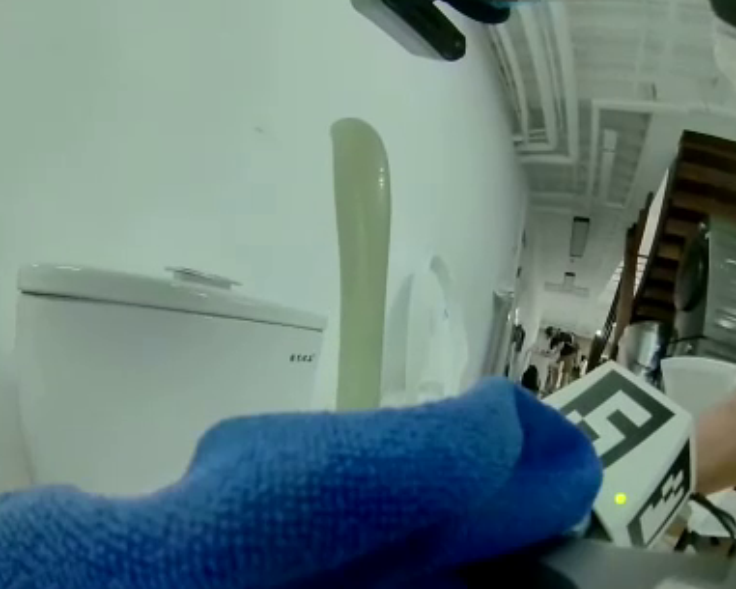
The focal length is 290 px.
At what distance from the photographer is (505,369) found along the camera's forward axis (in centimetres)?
225.4

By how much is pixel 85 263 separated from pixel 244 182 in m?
0.317

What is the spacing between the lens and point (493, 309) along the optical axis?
7.996 feet

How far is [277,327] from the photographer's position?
1.158 feet

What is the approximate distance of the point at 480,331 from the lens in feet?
6.964

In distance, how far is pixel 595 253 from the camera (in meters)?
4.153

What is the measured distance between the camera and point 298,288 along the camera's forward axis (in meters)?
0.669

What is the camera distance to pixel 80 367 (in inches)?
6.91

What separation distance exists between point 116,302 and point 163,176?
1.036ft

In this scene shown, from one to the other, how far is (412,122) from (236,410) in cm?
111.5

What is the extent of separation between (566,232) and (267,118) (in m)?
4.657

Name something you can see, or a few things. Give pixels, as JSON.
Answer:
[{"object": "blue cloth", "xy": [306, 501]}]

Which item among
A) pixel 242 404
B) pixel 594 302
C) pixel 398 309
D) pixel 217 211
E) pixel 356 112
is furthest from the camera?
pixel 594 302

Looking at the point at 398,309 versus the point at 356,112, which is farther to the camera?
the point at 398,309

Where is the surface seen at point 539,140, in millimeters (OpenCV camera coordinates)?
(1517, -1444, 2411)

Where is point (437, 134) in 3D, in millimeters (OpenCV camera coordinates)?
(296, -696, 1229)

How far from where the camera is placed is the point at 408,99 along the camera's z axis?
1.021m
